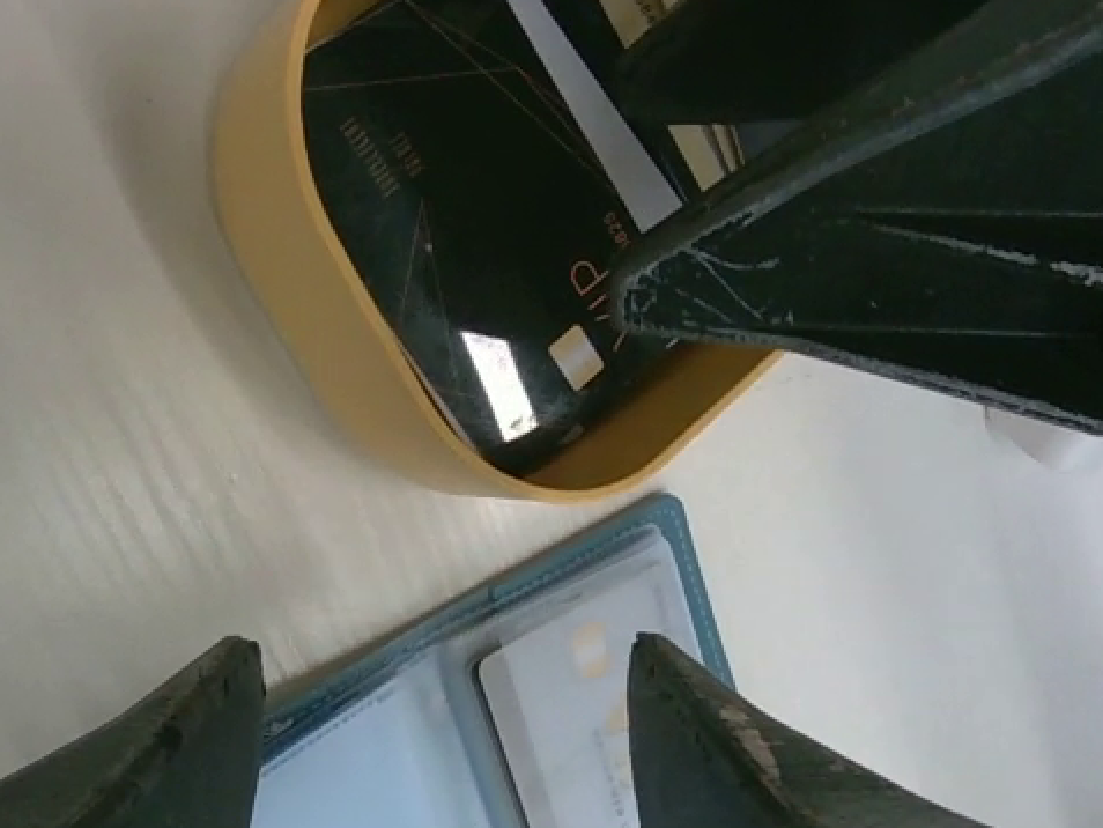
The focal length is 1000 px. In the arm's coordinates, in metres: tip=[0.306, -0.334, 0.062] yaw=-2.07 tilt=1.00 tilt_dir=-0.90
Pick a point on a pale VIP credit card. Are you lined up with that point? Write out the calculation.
Pale VIP credit card: at (551, 674)
Going straight down, the gripper lands at: (305, 630)
Gap right in the picture: about 0.052 m
Gap up in the picture: about -0.012 m
Picture right, in the arm's axes = (cos(yaw), sin(yaw)) = (cos(-2.07), sin(-2.07)) = (-0.479, -0.878)
Picture up, in the arm's axes = (-sin(yaw), cos(yaw)) = (0.878, -0.479)
Move = gap right * picture right + gap up * picture up = 0.052 * (-0.479, -0.878) + (-0.012) * (0.878, -0.479) = (-0.035, -0.040) m
Goal = tip + move = (0.306, -0.334) + (-0.035, -0.040) = (0.271, -0.374) m
Length of the move = sqrt((-0.035)^2 + (-0.040)^2) = 0.053 m
Lined up (within 0.02 m)? 0.053 >= 0.02, so no
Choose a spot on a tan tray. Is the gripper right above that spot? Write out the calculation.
Tan tray: at (278, 230)
Going straight down, the gripper lands at: (305, 630)
Gap right in the picture: about -0.018 m
Gap up in the picture: about 0.066 m
Picture right, in the arm's axes = (cos(yaw), sin(yaw)) = (cos(-2.07), sin(-2.07)) = (-0.479, -0.878)
Picture up, in the arm's axes = (-sin(yaw), cos(yaw)) = (0.878, -0.479)
Move = gap right * picture right + gap up * picture up = -0.018 * (-0.479, -0.878) + 0.066 * (0.878, -0.479) = (0.067, -0.016) m
Goal = tip + move = (0.306, -0.334) + (0.067, -0.016) = (0.373, -0.350) m
Length of the move = sqrt(0.067^2 + (-0.016)^2) = 0.069 m
Lined up (within 0.02 m)? 0.069 >= 0.02, so no
